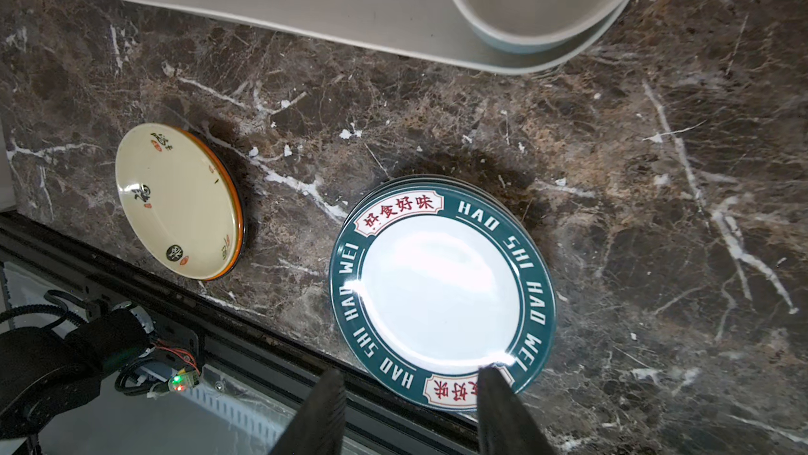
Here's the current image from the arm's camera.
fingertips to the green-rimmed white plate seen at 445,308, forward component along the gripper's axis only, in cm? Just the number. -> 14.2
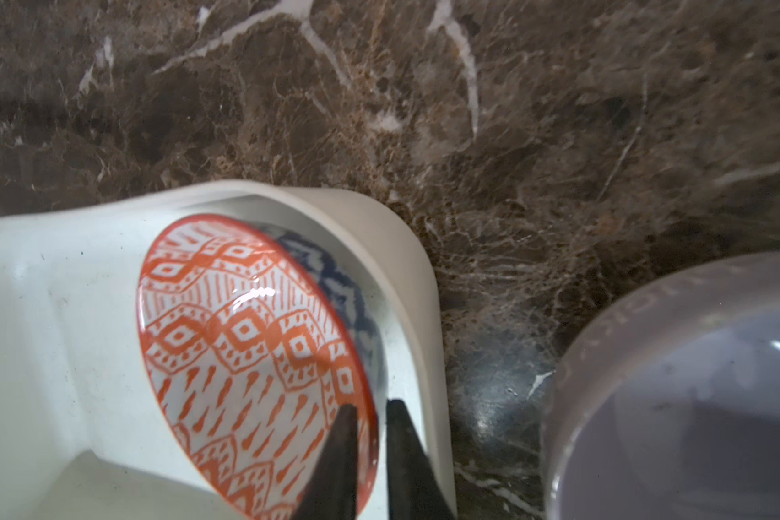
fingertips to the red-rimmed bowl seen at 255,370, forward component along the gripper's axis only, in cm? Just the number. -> 4.4
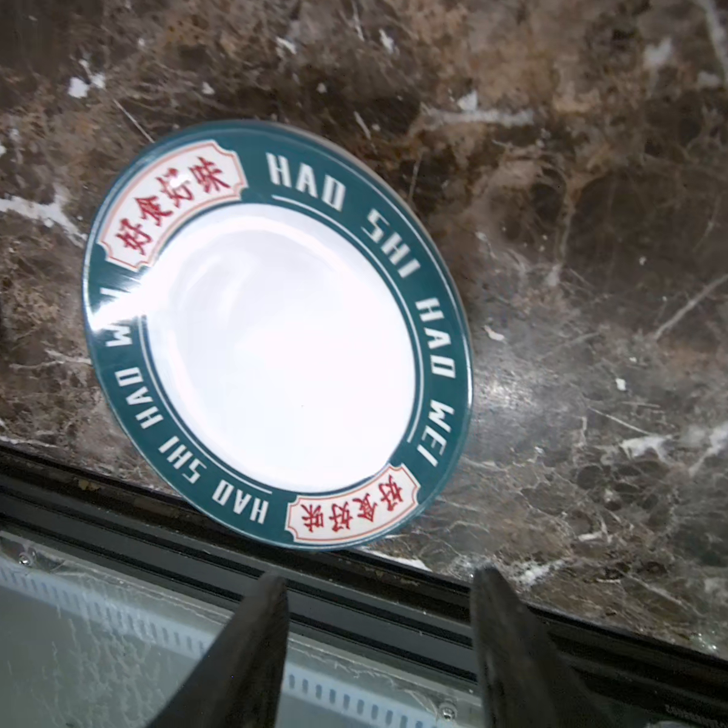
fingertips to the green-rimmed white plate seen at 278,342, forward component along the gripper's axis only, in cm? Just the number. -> 11.2
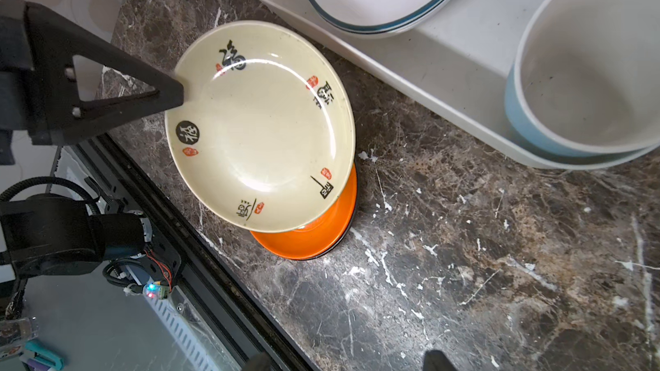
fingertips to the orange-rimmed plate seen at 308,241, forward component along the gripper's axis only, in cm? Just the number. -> 19.1
